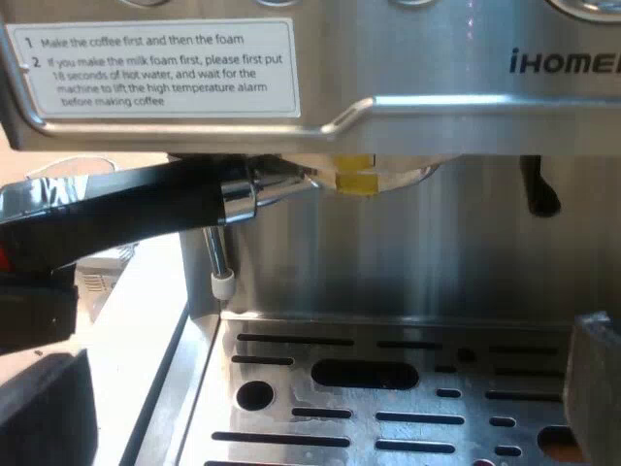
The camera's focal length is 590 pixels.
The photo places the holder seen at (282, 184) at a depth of 23.0 centimetres.
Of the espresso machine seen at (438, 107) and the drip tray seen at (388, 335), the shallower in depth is the espresso machine.
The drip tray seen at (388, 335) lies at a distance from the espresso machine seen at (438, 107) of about 20.5 centimetres.
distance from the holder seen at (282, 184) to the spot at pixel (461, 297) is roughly 14.8 centimetres
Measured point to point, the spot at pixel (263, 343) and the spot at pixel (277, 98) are 20.6 centimetres apart.
